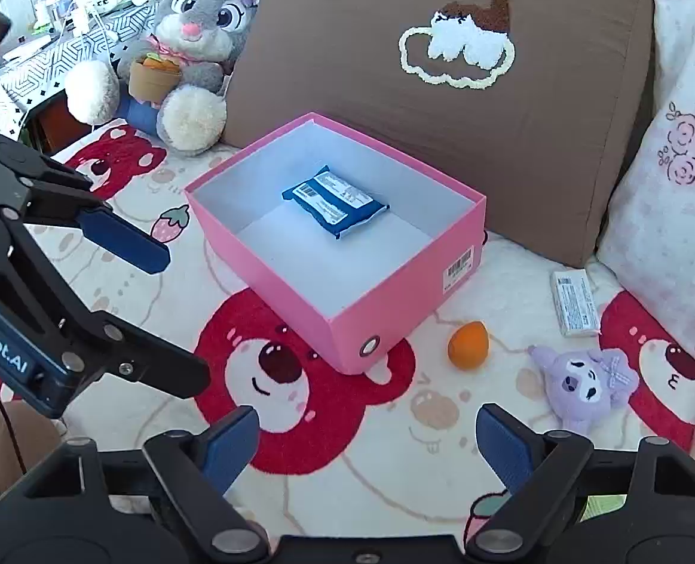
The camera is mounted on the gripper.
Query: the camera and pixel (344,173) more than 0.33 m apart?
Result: Yes.
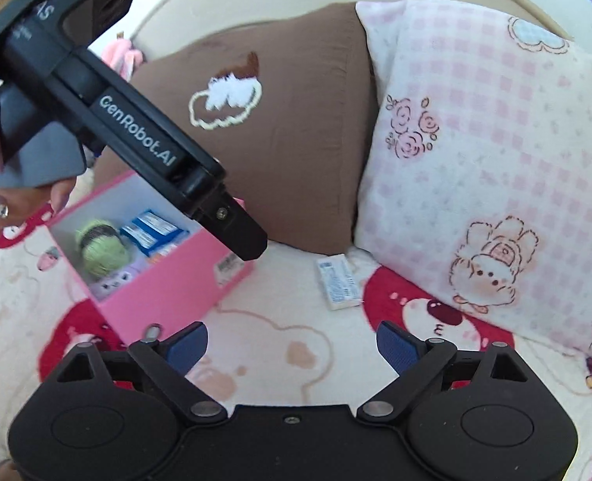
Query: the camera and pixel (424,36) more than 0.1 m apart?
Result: Yes.
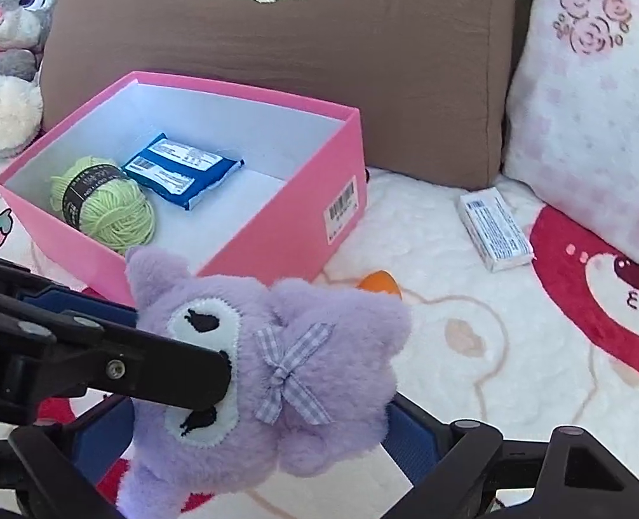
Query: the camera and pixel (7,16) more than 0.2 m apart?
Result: Yes.
